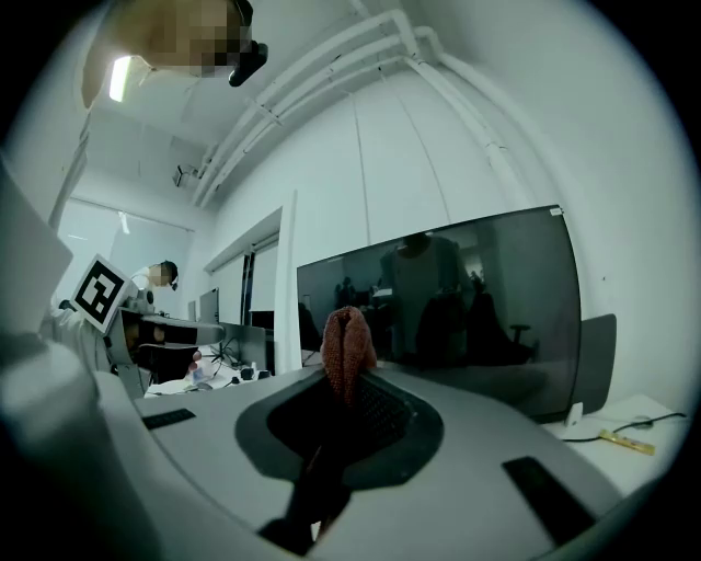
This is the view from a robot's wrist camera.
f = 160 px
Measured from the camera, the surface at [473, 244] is 22.8 centimetres away.
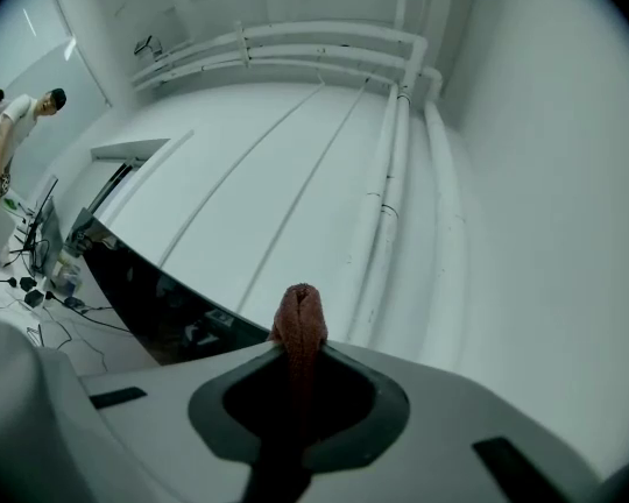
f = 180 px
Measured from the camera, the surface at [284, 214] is 49.5 centimetres away.
